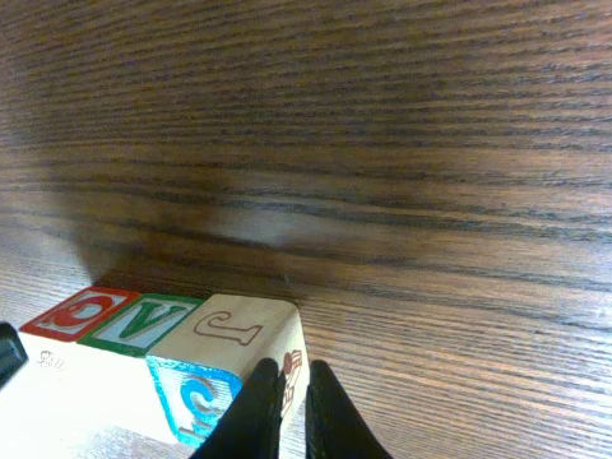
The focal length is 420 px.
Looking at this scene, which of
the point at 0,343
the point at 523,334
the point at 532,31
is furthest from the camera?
the point at 0,343

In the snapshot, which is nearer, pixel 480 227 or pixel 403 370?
pixel 480 227

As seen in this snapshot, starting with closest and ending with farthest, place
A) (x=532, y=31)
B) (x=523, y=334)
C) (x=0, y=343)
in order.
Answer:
(x=532, y=31), (x=523, y=334), (x=0, y=343)

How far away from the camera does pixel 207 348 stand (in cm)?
10.2

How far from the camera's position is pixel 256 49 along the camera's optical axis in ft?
0.303

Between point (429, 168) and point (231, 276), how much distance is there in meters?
0.065

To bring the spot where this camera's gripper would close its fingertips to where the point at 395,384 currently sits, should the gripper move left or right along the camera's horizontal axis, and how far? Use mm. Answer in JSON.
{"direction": "right", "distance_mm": 28}

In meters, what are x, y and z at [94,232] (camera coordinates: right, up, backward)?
(-0.074, -0.001, -0.142)

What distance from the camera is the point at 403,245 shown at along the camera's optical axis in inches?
3.78

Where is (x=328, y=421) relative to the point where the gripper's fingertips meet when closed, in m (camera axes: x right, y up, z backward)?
(0.007, 0.005, 0.030)

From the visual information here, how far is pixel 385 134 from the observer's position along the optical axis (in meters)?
0.088

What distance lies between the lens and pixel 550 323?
0.292 feet

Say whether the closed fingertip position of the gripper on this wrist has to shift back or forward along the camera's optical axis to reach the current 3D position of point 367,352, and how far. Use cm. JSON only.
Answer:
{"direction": "forward", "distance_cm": 1.7}

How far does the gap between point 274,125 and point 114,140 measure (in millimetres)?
55

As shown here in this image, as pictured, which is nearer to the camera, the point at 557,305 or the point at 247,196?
the point at 557,305

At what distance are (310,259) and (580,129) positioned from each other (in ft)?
0.209

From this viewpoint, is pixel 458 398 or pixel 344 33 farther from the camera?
pixel 458 398

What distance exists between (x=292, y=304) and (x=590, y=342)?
0.069 m

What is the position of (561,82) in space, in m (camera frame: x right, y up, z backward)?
(0.044, 0.025, -0.072)

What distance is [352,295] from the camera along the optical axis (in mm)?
107

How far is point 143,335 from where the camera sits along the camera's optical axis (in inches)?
4.52

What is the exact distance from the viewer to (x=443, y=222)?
0.296 feet

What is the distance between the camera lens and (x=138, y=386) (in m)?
0.110

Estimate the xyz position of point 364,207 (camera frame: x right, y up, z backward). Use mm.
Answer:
(13, 5, -96)

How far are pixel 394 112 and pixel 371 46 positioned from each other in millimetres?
14

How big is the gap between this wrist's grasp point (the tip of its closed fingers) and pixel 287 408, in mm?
22

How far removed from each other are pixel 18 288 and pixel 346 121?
17.3cm
